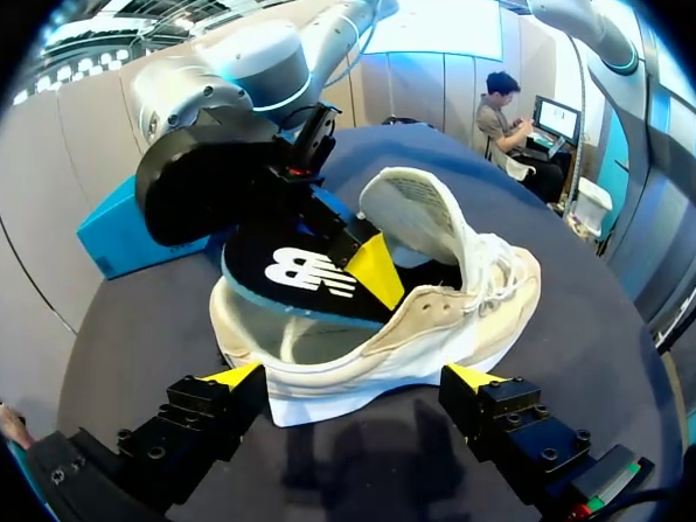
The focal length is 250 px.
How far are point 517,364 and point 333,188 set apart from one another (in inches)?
16.19

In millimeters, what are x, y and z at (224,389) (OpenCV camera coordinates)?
(-43, 44, 70)

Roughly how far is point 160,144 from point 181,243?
5.8cm

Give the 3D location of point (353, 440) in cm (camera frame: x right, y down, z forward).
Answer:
(0.3, 13.6, 15.2)

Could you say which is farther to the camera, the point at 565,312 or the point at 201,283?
the point at 201,283

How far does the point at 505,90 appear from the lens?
1.194 metres

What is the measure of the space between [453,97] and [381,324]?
227.0 cm

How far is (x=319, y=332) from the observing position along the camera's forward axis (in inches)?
7.63

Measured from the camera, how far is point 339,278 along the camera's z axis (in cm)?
13.1

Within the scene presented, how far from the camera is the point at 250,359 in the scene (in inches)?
4.65

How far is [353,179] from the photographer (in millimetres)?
482

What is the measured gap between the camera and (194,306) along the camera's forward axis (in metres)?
0.271

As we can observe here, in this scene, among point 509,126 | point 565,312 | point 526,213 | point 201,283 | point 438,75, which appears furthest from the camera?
point 438,75

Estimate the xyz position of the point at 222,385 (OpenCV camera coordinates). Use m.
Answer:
(-0.046, 0.044, 0.072)

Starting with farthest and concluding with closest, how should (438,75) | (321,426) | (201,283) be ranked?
1. (438,75)
2. (201,283)
3. (321,426)

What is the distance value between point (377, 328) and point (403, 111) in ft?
7.257

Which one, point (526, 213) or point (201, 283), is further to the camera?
point (526, 213)

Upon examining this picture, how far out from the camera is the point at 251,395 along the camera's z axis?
0.289 ft

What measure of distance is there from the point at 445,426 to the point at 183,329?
29.6cm

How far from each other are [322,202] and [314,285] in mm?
47

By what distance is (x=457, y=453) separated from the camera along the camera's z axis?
0.430ft

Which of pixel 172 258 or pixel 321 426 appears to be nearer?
pixel 321 426

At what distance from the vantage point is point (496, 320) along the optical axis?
0.502 feet
